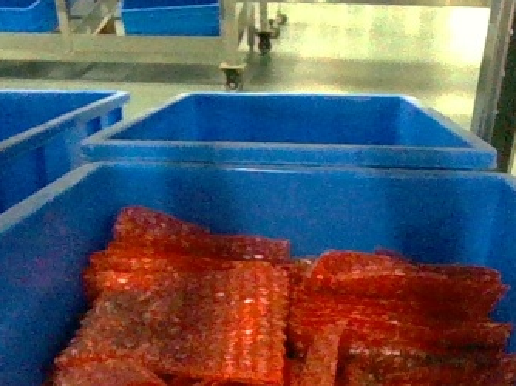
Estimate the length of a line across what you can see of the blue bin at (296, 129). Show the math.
Physical span: about 35.2 cm
Edge pixels: (115, 125), (469, 133)
Span in the image = sqrt((469 - 115)^2 + (133 - 125)^2) = 354 px
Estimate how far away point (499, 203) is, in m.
0.487
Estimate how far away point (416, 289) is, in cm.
41.8
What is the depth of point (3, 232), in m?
0.347
